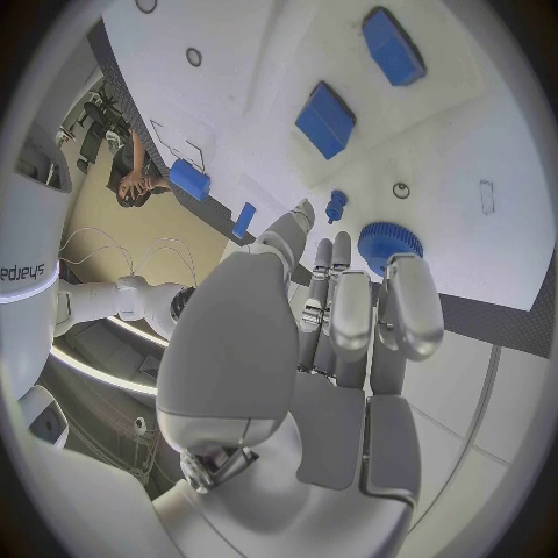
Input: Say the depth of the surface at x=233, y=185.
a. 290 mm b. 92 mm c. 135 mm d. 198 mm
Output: d
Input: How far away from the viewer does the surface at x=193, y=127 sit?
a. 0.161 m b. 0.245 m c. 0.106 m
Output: c
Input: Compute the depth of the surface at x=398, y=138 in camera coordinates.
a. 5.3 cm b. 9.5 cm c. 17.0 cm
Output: a
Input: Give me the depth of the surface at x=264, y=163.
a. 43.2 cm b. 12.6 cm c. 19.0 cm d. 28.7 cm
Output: b
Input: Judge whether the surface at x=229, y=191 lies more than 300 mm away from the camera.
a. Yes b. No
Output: b
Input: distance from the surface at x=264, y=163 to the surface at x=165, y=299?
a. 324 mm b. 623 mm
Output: a
